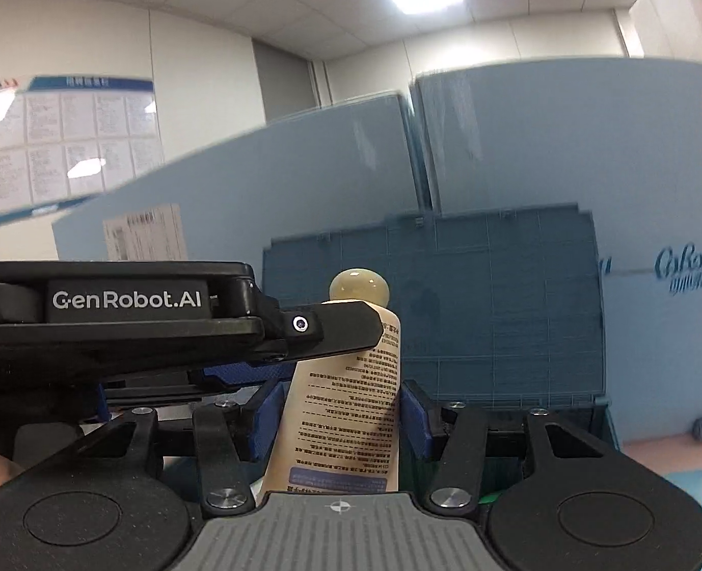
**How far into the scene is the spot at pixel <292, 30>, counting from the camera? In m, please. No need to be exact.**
2.88 m

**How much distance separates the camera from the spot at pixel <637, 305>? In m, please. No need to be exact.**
0.19 m

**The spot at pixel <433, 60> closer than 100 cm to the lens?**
No

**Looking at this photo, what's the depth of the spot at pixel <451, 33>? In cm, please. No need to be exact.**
321 cm

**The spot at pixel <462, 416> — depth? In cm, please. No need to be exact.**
9 cm

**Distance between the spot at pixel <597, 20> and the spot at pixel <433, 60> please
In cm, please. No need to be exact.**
188 cm

